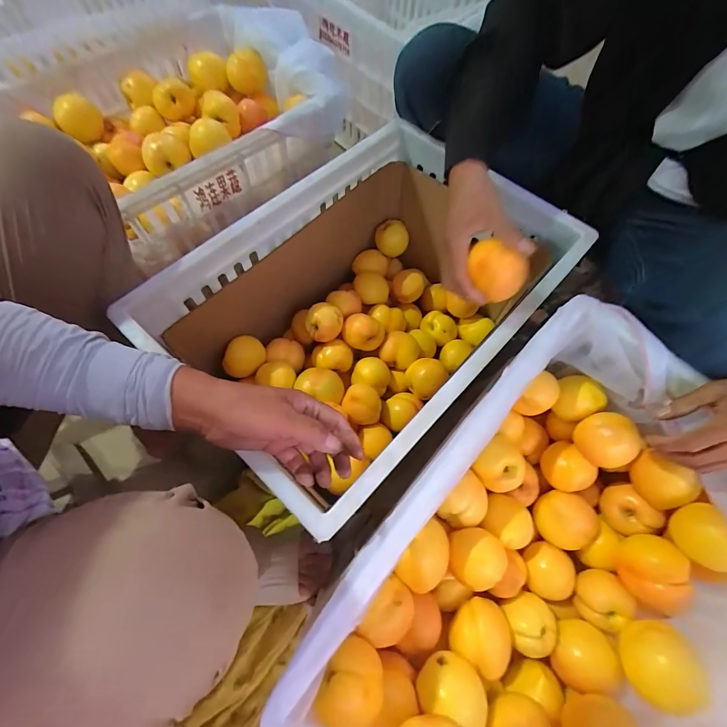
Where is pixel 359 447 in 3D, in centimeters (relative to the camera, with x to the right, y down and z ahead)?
(-0.4, 7.8, 33.1)

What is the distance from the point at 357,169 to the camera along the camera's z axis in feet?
1.787

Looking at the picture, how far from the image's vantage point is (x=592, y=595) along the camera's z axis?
1.382 ft

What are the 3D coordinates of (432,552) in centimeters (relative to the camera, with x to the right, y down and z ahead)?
(7.3, 19.9, 37.5)

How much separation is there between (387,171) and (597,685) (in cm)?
70.2

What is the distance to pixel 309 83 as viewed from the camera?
618 mm

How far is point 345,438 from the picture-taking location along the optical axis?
33.4cm

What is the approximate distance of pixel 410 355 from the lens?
59.4cm

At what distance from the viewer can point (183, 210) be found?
55.6 cm

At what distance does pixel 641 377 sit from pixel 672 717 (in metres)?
0.332

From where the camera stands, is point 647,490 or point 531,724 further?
point 647,490

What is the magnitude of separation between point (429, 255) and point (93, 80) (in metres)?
0.713

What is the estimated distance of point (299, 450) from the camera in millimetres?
346

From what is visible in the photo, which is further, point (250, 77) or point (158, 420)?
point (250, 77)

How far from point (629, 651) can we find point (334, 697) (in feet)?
1.004

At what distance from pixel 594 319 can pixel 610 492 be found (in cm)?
22.9

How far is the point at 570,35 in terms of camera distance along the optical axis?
15.43 inches

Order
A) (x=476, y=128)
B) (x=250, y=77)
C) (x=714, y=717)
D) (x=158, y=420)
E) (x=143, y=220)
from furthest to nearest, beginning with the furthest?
(x=250, y=77)
(x=143, y=220)
(x=476, y=128)
(x=714, y=717)
(x=158, y=420)

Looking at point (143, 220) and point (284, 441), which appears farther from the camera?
point (143, 220)

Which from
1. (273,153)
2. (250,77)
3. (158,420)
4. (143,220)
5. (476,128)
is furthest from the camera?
(250,77)

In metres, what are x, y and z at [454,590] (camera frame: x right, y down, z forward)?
(0.105, 0.264, 0.416)

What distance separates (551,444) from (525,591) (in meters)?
0.183

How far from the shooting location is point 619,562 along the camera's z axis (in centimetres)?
41.4
